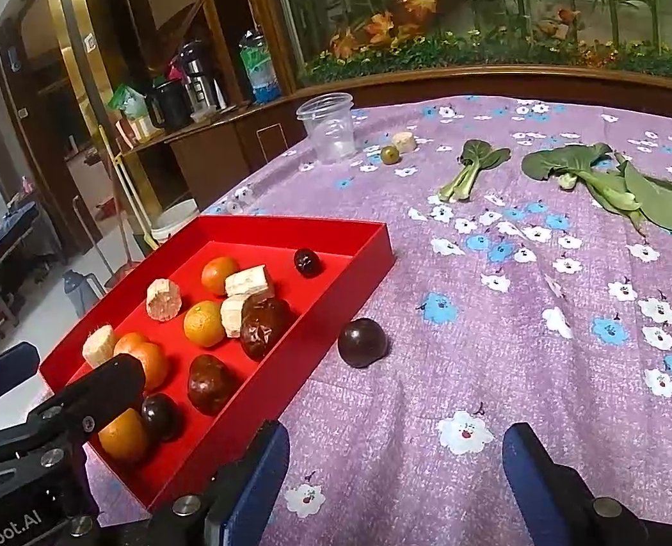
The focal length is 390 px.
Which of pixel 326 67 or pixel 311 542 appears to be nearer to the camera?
pixel 311 542

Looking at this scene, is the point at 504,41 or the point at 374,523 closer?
the point at 374,523

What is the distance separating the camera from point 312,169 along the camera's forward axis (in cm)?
52.3

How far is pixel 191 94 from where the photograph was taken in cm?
164.7

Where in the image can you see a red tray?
[361,247]

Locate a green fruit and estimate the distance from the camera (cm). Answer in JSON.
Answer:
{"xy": [389, 155], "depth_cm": 45.8}

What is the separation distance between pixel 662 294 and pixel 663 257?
46mm

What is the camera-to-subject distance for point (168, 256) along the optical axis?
386mm

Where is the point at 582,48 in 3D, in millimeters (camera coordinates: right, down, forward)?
(753, -772, 943)

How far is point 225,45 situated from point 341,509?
5.619 ft

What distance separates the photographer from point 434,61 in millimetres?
1199

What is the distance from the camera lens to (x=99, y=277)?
8.056ft

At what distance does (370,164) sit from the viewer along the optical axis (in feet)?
1.576

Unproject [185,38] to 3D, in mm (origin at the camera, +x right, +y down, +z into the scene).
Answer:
(-830, -1251, 1709)

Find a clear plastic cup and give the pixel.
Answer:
[330,128]

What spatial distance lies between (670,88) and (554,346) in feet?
4.215

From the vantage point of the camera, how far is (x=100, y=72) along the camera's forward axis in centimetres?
163.0

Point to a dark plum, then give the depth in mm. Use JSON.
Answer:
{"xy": [361, 342], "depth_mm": 213}

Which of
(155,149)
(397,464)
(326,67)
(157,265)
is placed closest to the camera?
(397,464)

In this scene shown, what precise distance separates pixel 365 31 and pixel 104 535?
59.32 inches

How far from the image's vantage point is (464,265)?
0.261m
